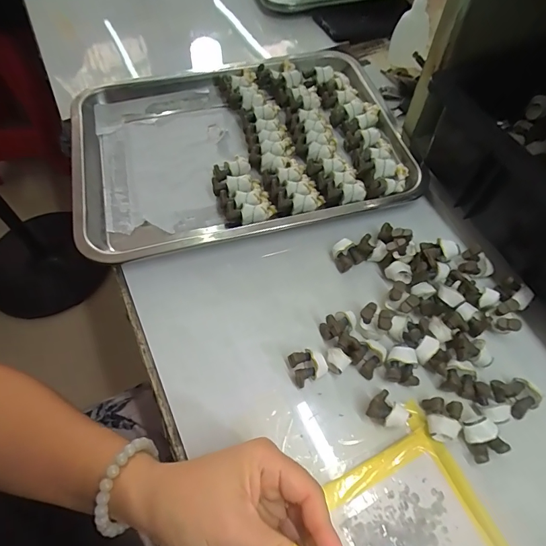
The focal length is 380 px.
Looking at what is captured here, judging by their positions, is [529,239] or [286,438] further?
[529,239]

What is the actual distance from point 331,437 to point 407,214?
0.754ft

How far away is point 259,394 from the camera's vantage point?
0.301 meters

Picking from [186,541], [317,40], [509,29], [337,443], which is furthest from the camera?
[317,40]

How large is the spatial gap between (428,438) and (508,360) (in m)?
0.102

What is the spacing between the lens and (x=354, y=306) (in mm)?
339

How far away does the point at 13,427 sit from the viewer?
269 millimetres

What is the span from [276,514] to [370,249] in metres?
0.223

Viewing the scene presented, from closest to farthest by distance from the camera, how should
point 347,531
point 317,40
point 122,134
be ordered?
1. point 347,531
2. point 122,134
3. point 317,40

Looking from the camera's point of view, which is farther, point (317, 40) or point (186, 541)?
point (317, 40)

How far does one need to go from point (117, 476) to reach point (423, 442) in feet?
0.688

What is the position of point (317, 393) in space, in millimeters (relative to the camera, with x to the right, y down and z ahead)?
(35, 94, 300)

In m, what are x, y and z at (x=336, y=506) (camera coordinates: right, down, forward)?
(0.043, 0.158, 0.260)

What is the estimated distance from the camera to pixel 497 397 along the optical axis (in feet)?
0.932

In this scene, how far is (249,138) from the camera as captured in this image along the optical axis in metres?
0.420

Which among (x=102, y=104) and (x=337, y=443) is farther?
(x=102, y=104)

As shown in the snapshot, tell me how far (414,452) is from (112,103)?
1.648ft

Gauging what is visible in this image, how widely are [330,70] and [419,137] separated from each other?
144 millimetres

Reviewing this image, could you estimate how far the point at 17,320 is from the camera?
1.327m

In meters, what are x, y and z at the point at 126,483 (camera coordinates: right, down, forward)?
(-0.088, 0.127, 0.231)

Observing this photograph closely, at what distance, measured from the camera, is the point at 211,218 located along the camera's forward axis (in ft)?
1.277

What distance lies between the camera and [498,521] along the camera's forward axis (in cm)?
26.1

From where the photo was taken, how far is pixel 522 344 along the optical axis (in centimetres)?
32.7
